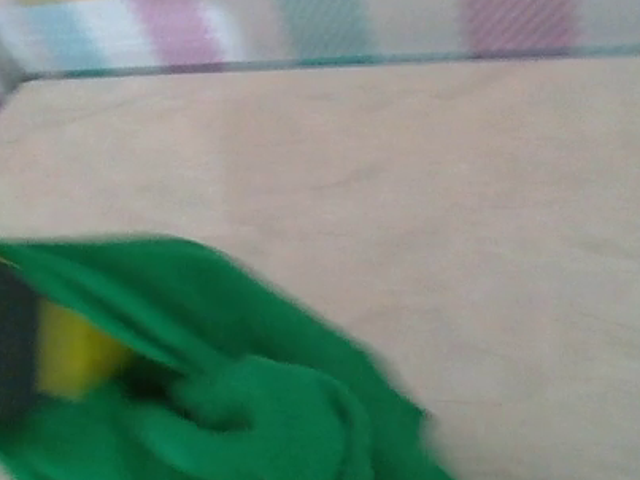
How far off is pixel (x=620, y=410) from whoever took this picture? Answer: Roughly 31.3 cm.
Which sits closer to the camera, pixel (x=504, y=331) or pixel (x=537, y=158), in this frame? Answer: It looks like pixel (x=504, y=331) is nearer.
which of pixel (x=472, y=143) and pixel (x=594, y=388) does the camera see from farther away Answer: The more distant is pixel (x=472, y=143).
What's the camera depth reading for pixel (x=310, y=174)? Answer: About 50.5 cm.
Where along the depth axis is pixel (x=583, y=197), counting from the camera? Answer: Roughly 40.8 cm.
